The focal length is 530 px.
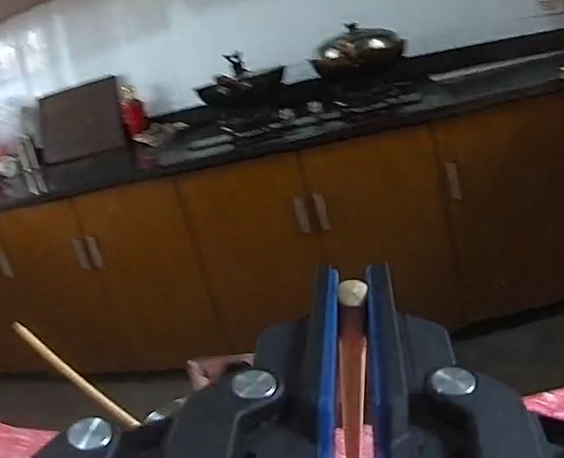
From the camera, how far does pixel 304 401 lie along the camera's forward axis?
3.27 inches

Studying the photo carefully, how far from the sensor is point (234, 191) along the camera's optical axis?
147.9 centimetres

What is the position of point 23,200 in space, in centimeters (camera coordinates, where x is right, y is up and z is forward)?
(-86.0, 6.8, 162.3)

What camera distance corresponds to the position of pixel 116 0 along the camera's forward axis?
6.185 ft

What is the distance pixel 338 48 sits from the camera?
1.490 meters

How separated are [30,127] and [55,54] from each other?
0.329 m

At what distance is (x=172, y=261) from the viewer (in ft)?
5.223

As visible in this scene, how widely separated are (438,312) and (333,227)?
1.370ft

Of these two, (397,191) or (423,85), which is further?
(423,85)

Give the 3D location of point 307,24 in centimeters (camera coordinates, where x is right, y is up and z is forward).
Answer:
(8.0, 72.5, 180.0)

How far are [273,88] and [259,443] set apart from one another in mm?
1581

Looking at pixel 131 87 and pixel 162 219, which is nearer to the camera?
pixel 162 219

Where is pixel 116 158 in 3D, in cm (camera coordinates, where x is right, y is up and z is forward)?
(-58.9, 23.6, 181.5)

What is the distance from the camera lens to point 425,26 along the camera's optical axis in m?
1.734

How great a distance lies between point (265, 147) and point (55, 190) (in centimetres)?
72.7

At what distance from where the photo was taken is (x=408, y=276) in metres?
1.497

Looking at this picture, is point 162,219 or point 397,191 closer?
point 397,191

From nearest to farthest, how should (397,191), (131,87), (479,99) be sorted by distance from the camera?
1. (479,99)
2. (397,191)
3. (131,87)

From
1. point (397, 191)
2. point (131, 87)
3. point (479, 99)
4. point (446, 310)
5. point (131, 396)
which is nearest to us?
point (479, 99)

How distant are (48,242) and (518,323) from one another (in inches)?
60.02

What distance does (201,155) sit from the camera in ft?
4.831

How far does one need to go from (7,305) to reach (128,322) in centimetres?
52.2

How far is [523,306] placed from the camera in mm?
1487
